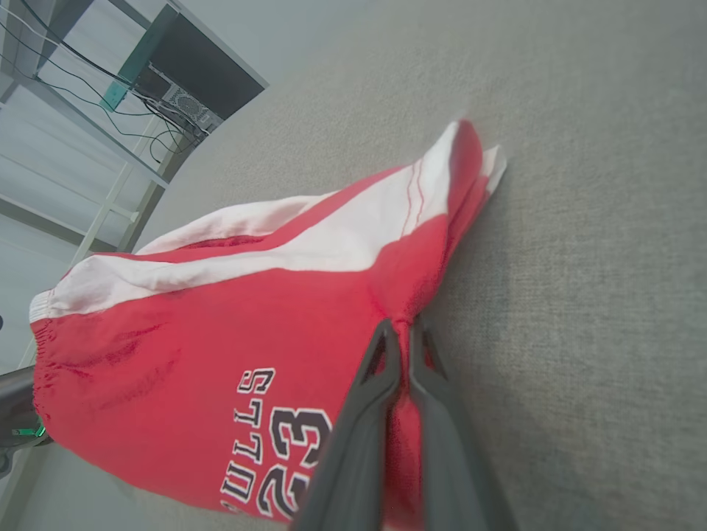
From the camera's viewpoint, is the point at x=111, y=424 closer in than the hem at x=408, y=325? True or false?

False

